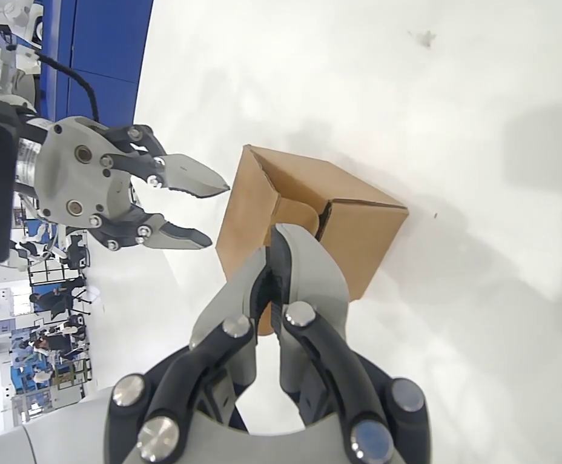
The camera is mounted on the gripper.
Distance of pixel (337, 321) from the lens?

9.3 centimeters

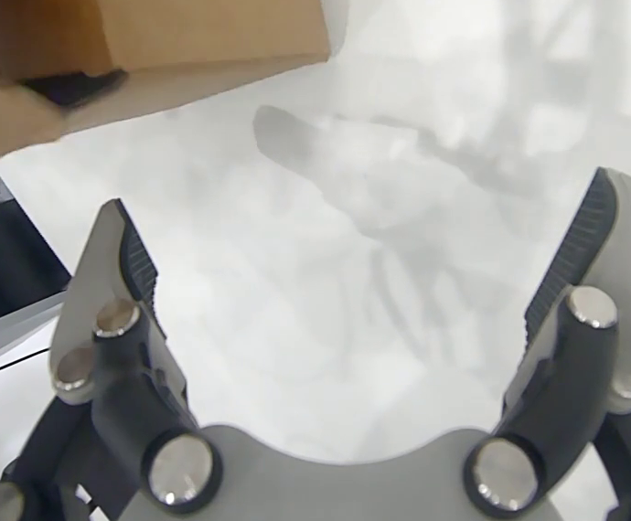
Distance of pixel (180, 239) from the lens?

22.8 centimeters

